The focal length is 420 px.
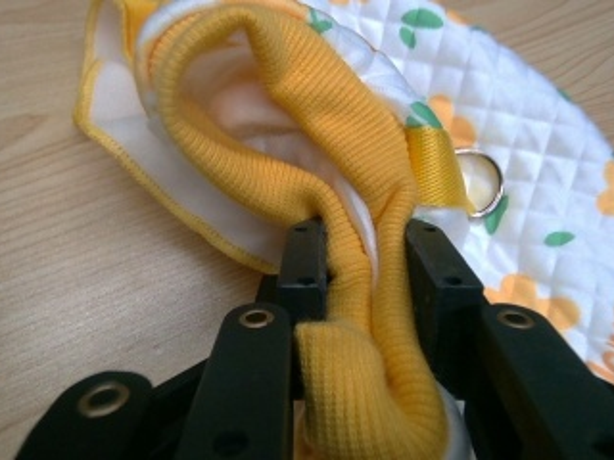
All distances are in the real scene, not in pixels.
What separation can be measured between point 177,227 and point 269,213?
0.142 feet

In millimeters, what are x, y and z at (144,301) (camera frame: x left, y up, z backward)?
(47, -21, -124)

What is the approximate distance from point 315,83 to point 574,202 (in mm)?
103

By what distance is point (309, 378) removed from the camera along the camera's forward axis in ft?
0.228

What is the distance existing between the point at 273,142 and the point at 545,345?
8.1 centimetres

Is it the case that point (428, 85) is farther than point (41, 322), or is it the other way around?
point (428, 85)

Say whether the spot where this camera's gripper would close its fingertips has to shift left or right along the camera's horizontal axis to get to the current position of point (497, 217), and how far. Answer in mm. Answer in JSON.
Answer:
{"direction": "right", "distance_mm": 52}

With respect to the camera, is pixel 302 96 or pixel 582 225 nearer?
pixel 302 96

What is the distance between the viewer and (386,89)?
12.4 cm

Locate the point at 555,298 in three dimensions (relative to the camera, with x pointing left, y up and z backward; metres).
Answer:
(-0.077, -0.021, -0.125)

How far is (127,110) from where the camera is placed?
0.442ft

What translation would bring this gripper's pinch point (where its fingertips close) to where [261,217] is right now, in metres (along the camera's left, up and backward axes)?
(0.026, 0.011, -0.001)

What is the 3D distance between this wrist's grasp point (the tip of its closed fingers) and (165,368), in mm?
61

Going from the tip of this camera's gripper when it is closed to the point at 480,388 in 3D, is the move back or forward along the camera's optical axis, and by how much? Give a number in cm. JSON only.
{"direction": "back", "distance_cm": 4.0}

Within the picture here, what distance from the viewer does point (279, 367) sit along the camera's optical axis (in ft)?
0.199

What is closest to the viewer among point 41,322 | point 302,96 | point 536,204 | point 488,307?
point 488,307

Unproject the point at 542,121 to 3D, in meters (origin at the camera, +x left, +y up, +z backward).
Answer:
(-0.086, 0.040, -0.148)

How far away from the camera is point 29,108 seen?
149mm

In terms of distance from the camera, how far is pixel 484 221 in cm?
14.1

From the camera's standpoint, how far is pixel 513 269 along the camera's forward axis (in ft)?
0.436

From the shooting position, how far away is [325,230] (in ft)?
0.338

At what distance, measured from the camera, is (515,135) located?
14.7 cm

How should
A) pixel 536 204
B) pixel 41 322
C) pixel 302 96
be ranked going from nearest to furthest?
pixel 302 96
pixel 41 322
pixel 536 204

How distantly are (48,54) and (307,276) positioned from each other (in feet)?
0.485

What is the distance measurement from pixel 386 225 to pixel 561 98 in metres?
0.099

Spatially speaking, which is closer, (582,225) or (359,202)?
(359,202)

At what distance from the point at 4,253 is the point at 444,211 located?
0.129m
